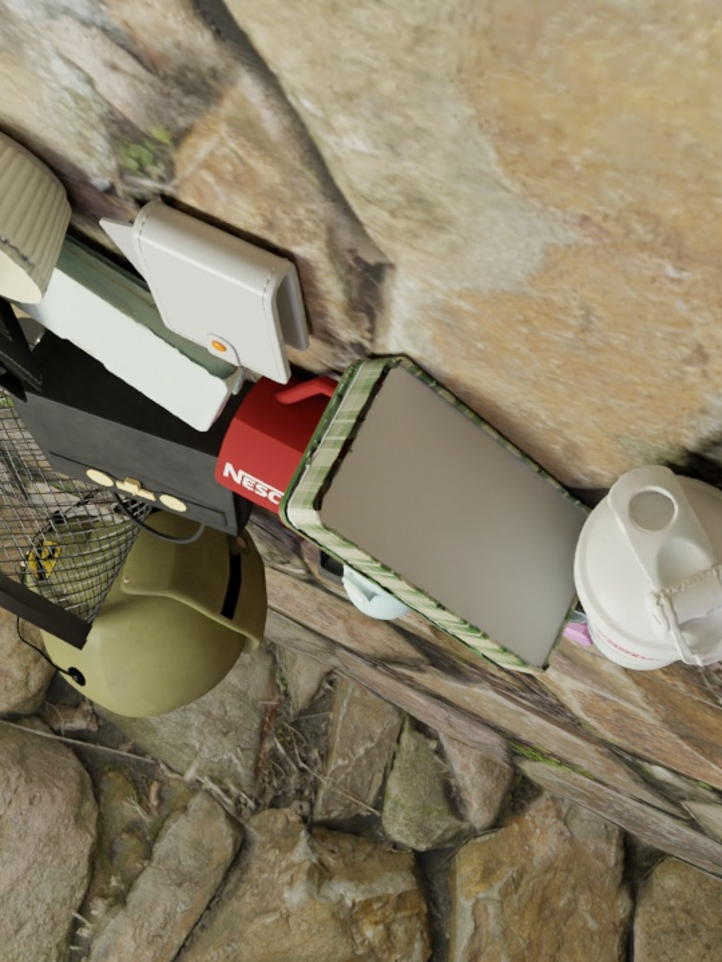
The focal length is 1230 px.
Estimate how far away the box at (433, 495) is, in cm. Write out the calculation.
Edge pixels: (319, 420), (576, 607)
True span ≈ 19.1 cm
Span in pixels = √((576 - 319)² + (607 - 420)²) = 318 px
Depth = focal length × true span / span in pixels = 1230 × 19.1 / 318 = 73.9 cm
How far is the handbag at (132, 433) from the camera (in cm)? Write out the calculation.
Edge pixels: (24, 423), (250, 505)
True span ≈ 19.0 cm
Span in pixels = √((250 - 24)² + (505 - 423)²) = 240 px
Depth = focal length × true span / span in pixels = 1230 × 19.0 / 240 = 97.4 cm
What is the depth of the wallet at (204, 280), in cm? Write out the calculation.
Edge pixels: (100, 225), (307, 321)
True span ≈ 12.9 cm
Span in pixels = √((307 - 100)² + (321 - 225)²) = 228 px
Depth = focal length × true span / span in pixels = 1230 × 12.9 / 228 = 69.6 cm
